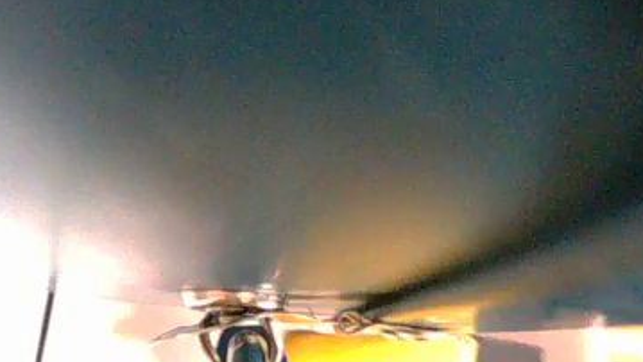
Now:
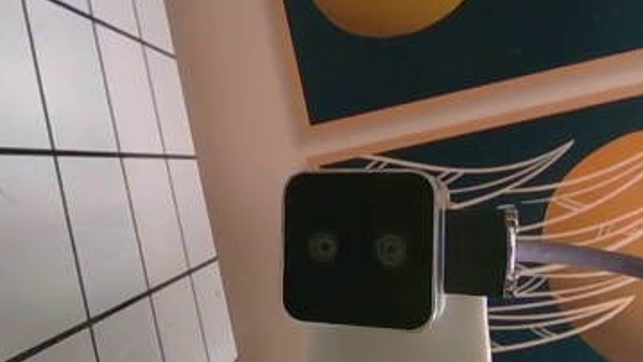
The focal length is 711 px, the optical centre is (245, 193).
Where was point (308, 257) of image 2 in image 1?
moved
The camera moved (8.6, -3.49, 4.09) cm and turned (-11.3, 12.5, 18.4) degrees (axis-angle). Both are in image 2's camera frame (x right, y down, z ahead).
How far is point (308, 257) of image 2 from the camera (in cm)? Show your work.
In image 1: it moved, so can't triangulate
Depth by eye: about 19.2 cm
